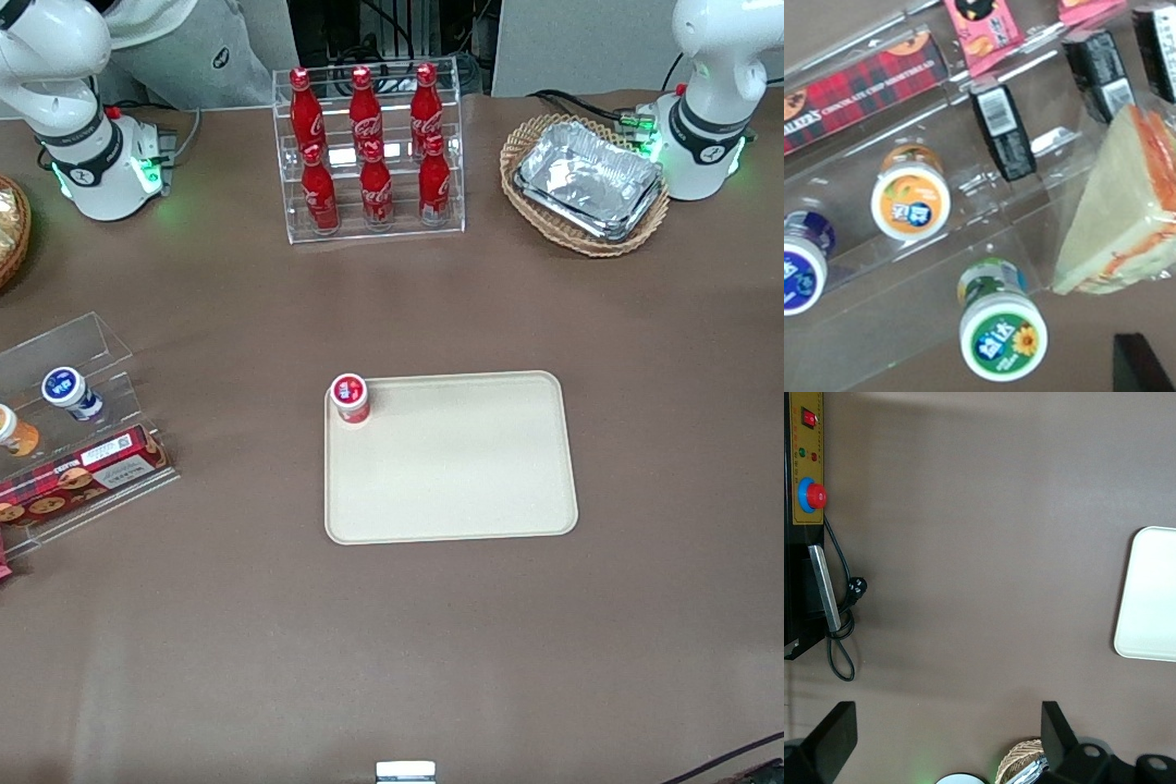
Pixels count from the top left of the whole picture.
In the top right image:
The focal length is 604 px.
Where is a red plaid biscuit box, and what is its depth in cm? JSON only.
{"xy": [800, 128], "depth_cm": 46.5}
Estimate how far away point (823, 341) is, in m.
0.567
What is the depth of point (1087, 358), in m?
0.645
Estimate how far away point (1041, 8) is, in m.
0.571
